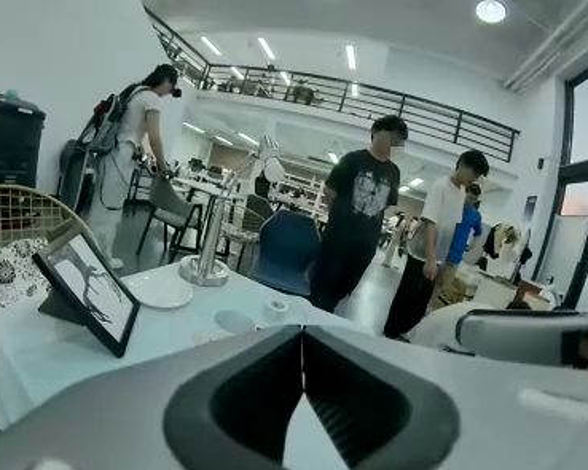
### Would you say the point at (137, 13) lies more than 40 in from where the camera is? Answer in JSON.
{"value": true}

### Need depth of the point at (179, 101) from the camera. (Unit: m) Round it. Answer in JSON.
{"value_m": 3.42}

